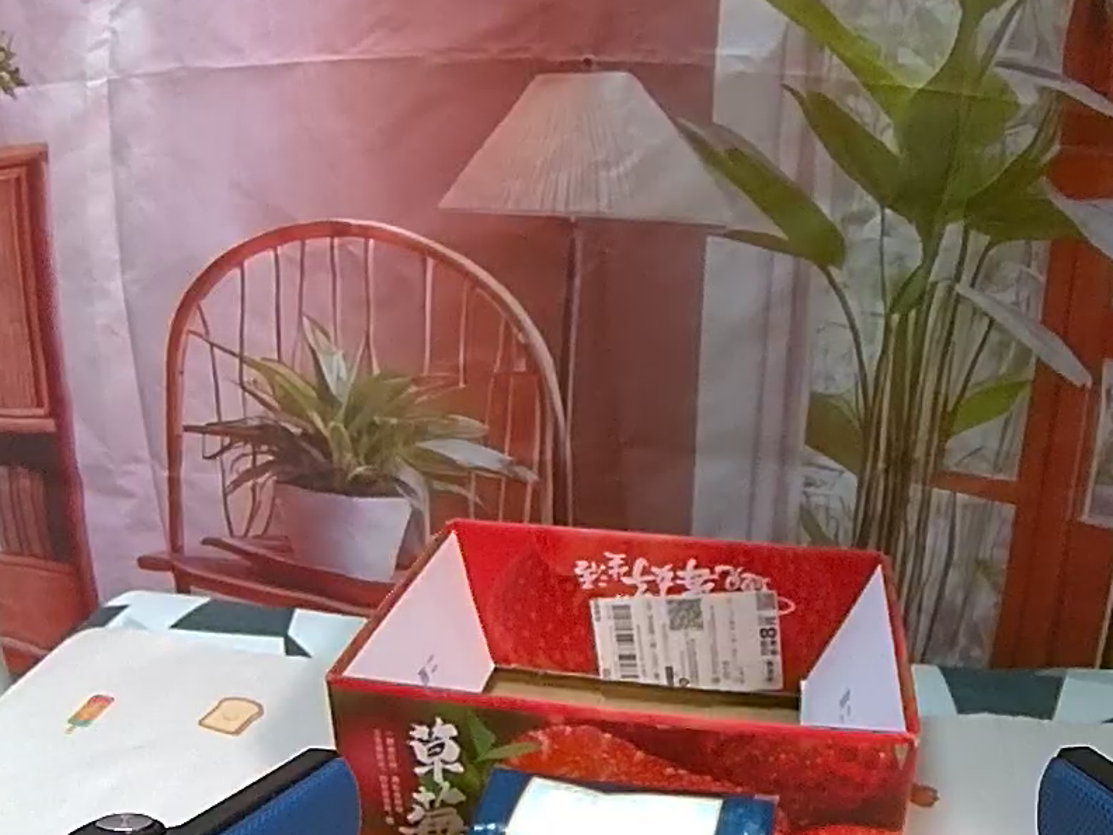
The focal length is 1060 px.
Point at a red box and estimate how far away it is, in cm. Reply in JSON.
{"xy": [518, 622], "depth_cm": 74.7}
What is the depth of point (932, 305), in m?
0.840
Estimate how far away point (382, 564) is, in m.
0.976
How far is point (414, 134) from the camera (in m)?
0.829
